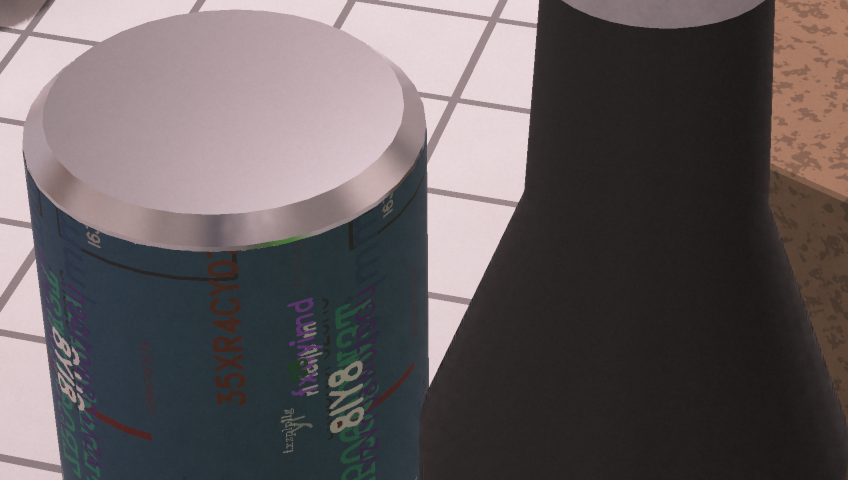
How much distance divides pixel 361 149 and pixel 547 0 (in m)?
0.153

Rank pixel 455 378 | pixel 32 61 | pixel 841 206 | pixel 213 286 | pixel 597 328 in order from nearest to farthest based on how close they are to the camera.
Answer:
pixel 597 328 → pixel 455 378 → pixel 213 286 → pixel 841 206 → pixel 32 61

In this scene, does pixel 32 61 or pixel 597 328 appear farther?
pixel 32 61

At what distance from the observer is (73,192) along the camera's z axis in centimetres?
46.4

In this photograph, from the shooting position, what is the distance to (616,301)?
33.4 centimetres

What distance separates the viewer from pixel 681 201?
32.6cm

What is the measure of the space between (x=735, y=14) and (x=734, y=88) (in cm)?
1.1

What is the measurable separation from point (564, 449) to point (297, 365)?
0.139m

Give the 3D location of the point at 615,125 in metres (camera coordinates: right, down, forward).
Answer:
(0.023, -0.014, 0.320)

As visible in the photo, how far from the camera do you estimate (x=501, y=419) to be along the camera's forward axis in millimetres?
347

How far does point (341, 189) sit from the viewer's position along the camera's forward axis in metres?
0.462

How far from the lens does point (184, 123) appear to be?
478 mm

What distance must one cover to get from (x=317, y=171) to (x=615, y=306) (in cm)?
14.0

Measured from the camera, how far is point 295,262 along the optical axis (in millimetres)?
460

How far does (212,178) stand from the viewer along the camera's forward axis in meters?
0.464

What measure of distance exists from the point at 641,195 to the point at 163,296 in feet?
0.514

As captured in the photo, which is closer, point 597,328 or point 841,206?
point 597,328

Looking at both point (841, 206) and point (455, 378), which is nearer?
point (455, 378)

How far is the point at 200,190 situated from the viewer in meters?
0.461

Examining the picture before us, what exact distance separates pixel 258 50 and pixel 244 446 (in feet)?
0.245

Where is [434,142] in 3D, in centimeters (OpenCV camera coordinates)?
(0.3, -2.5, 66.3)

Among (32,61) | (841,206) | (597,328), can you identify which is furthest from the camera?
(32,61)

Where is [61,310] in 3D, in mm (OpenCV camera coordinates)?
(-66, 13, 483)
